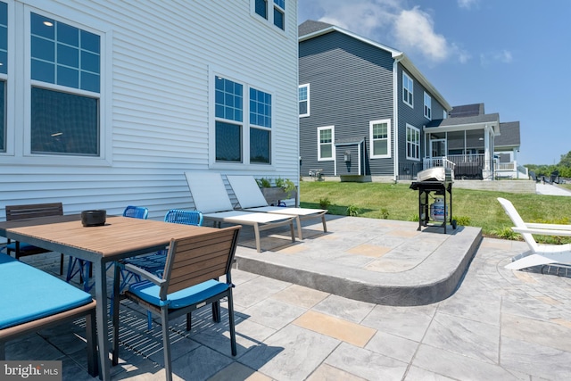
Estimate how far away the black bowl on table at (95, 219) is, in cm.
265.6
